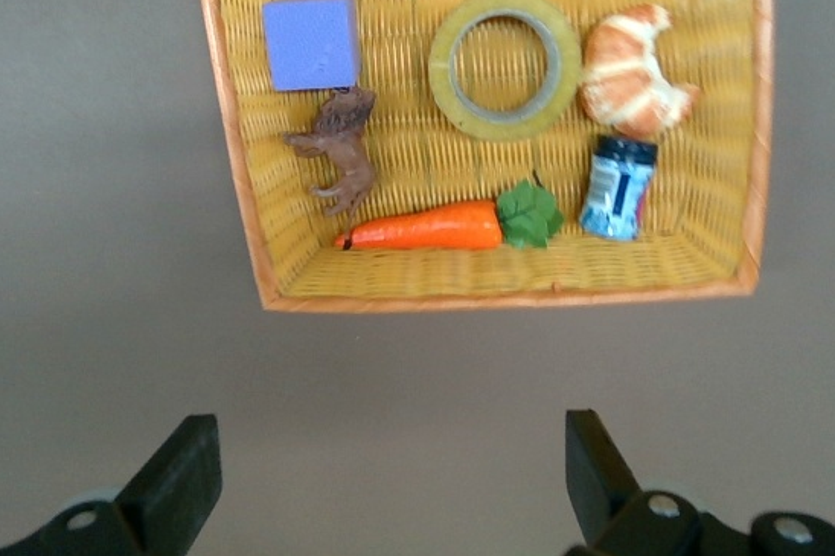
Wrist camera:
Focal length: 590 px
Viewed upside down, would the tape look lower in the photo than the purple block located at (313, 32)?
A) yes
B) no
B

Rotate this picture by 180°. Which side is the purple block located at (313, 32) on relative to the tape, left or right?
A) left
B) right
B

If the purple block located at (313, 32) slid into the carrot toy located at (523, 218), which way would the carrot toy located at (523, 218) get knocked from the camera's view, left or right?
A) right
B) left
A

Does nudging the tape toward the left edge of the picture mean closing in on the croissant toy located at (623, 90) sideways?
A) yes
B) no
B

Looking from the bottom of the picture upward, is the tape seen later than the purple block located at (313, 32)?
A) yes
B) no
B

